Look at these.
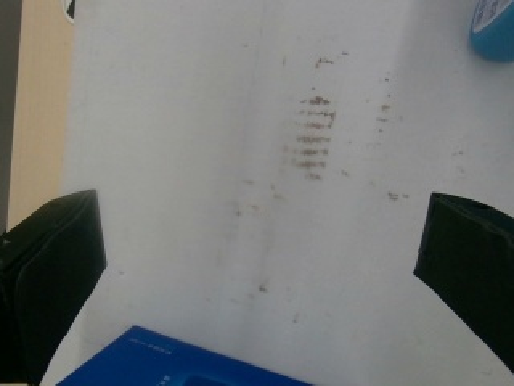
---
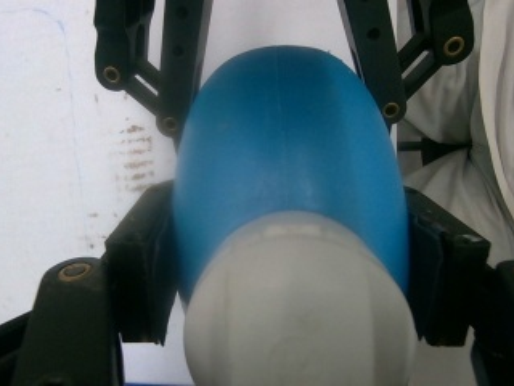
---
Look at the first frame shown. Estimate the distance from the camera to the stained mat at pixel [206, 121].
about 33.2 cm
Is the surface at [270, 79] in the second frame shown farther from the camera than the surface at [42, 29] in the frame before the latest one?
nope
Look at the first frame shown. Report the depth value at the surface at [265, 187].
about 32.6 cm
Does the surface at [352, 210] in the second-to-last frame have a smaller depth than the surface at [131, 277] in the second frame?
nope
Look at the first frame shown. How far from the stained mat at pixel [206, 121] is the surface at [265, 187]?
about 8.5 cm
